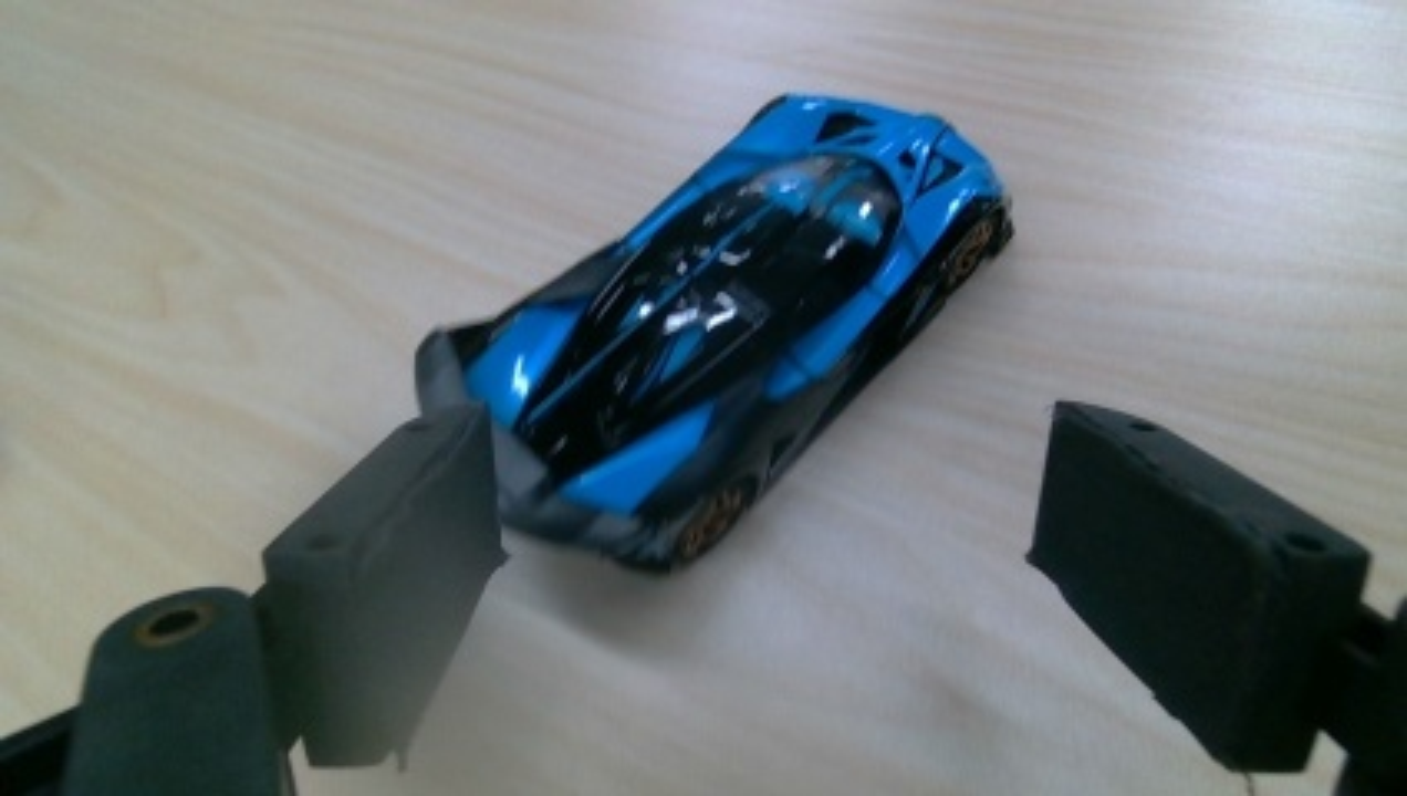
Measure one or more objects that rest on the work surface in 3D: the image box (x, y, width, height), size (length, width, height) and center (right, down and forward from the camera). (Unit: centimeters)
- blue toy car: [418, 96, 594, 474]; [13.0, 6.8, 3.7]; [0.6, -2.1, 16.5] cm

